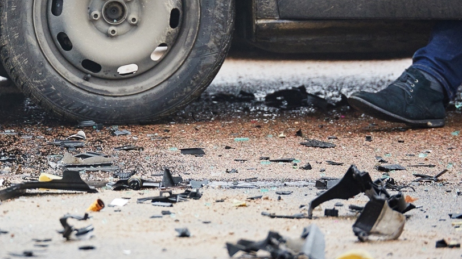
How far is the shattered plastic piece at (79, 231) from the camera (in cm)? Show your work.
Endpoints: (61, 227), (93, 227)
True span ≈ 9.1 cm
Span in the image = 93 - 61 = 32 px
Focal length ≈ 3030 px
Distance = focal length × true span / span in the image = 3030 × 9.1 / 32 = 861.7 cm
